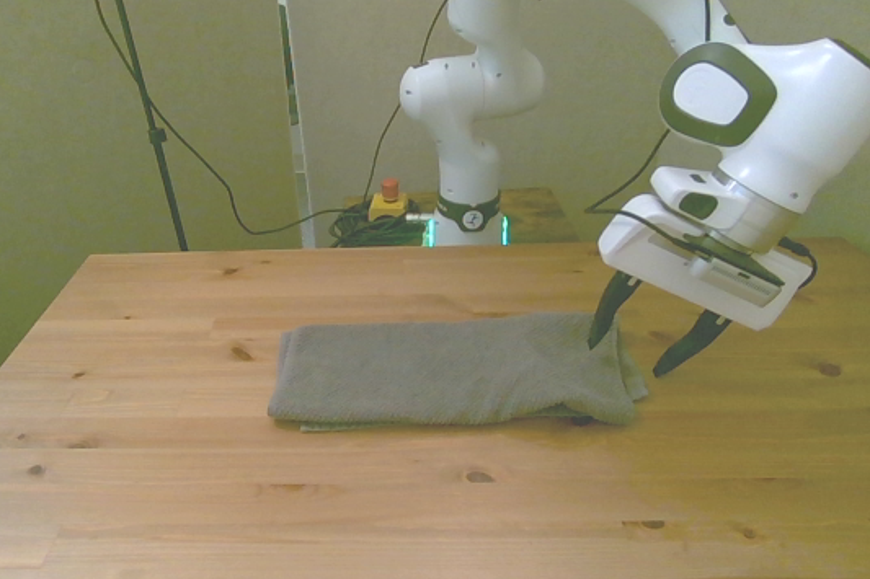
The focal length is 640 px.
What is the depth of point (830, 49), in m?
0.535
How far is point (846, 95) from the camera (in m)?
0.526
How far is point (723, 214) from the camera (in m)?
0.587
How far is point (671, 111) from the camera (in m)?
0.617
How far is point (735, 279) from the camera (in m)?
0.638
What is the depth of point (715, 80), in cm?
58.3
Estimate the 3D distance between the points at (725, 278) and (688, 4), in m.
0.311
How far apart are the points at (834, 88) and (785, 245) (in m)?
0.158
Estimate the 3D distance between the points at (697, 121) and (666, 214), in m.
0.090
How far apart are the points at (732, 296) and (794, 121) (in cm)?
17.9
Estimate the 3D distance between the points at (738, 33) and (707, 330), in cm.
32.1
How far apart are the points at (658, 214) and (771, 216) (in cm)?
9.3
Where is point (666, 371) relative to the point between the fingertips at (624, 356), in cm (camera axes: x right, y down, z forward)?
4.3, 1.5, -0.9
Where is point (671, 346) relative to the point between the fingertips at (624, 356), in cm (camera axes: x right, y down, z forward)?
5.0, -1.1, -0.5
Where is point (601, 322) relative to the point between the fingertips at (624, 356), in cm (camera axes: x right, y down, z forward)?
-3.6, -3.9, -2.9
